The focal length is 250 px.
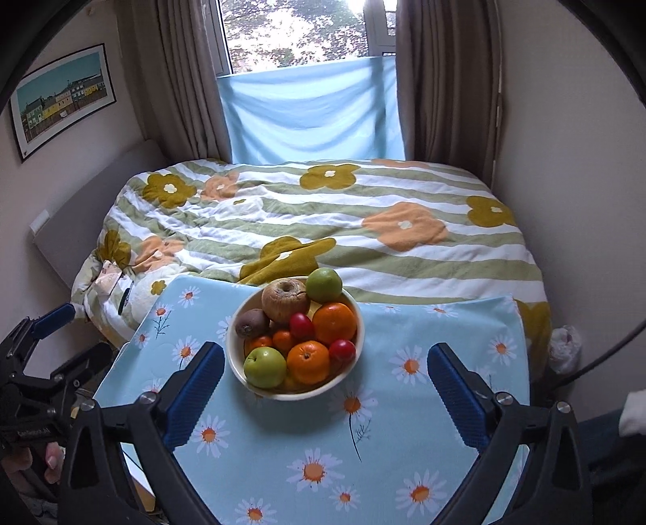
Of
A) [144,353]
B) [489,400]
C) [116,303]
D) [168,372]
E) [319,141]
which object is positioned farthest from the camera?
[319,141]

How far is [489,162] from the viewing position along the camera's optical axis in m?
1.04

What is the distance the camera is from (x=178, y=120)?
1.15 meters

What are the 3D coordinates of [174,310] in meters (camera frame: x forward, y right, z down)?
(0.435, -0.303, 0.070)

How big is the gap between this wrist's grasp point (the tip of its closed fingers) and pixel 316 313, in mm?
205

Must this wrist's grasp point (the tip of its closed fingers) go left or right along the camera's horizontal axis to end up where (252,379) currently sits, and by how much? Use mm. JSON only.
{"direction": "left", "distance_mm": 89}

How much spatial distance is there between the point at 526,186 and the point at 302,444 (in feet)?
4.03

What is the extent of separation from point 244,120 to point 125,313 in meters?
1.35

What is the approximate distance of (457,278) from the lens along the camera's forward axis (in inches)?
24.35

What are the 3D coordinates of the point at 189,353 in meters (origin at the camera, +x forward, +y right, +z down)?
(0.366, -0.230, 0.133)

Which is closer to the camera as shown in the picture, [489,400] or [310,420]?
[489,400]

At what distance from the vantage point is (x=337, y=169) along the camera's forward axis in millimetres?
1102

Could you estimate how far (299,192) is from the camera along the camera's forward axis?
1.03 meters

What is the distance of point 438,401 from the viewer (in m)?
0.27

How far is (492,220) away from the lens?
2.452 feet

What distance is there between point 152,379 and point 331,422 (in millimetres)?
316

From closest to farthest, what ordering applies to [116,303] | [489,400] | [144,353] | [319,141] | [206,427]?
[489,400], [206,427], [144,353], [116,303], [319,141]

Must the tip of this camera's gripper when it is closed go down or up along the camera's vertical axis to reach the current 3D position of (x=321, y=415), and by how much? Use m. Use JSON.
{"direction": "down", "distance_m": 0.144}

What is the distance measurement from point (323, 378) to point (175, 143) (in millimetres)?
1734

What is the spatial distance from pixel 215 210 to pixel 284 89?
868 millimetres

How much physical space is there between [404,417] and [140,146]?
74.73 inches

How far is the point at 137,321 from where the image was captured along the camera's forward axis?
67.1 centimetres

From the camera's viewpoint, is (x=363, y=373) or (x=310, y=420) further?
(x=363, y=373)

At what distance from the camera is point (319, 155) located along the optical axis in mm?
1460

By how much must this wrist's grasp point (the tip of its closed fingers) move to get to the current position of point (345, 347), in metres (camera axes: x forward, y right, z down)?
(0.167, 0.026, 0.052)

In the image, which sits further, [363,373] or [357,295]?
[357,295]

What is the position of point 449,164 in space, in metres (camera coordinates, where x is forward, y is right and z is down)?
(1.189, 0.725, -0.638)
